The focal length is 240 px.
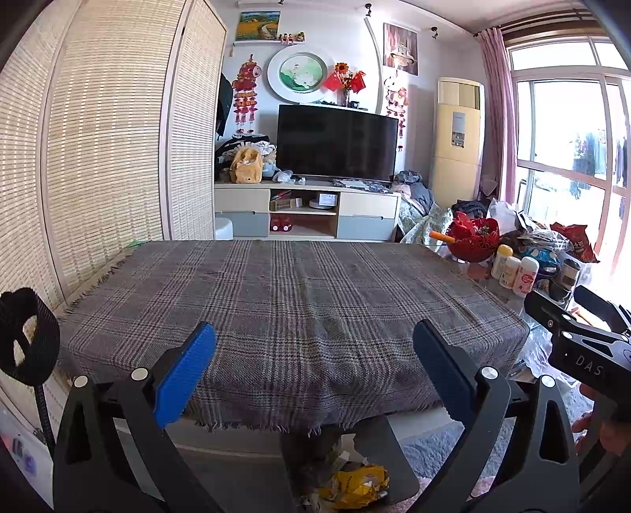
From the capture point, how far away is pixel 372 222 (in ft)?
5.962

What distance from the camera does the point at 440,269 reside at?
2.061 feet

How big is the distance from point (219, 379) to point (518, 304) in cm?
70.5

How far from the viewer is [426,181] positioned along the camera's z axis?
7.437 feet

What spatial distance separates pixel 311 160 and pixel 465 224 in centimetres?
153.1

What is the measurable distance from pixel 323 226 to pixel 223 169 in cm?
93.7

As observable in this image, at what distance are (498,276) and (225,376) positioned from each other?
73.3 centimetres

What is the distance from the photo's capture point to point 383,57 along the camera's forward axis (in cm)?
176.1

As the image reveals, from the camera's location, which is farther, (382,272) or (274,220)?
(274,220)

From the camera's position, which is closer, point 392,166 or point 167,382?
point 167,382

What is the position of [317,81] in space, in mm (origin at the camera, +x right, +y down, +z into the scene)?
(9, -1599, 1830)

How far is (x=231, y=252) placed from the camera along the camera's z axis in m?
0.645

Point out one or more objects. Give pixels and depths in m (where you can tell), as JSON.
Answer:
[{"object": "dark bin", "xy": [398, 466]}, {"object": "plaid-covered table", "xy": [292, 300], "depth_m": 0.451}, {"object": "woven screen", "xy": [99, 150]}, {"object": "TV stand", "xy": [308, 209], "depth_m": 1.816}, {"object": "yellow wrapper", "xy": [354, 483]}]

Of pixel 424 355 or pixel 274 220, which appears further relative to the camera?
pixel 274 220

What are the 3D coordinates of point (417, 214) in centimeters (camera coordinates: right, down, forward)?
(85.7, -34.4, 191.9)

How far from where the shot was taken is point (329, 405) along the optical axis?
0.301 m

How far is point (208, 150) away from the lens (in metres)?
1.072

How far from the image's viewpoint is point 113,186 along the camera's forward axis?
55.8cm
